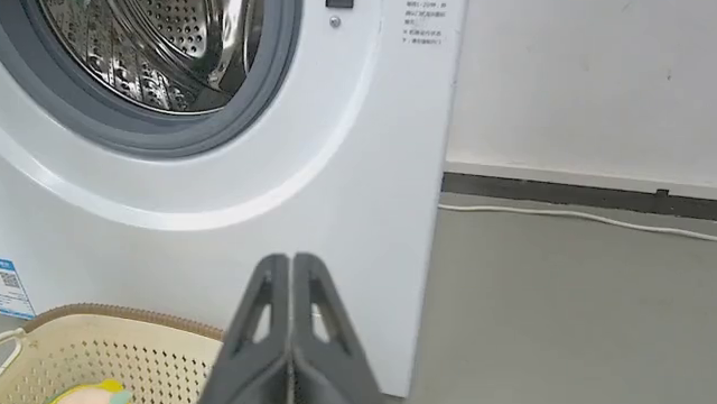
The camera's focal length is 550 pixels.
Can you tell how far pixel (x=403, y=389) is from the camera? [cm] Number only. 66.0
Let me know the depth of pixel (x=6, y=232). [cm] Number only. 64.1
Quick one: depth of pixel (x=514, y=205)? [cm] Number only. 111.2
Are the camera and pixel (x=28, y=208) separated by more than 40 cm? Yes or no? Yes
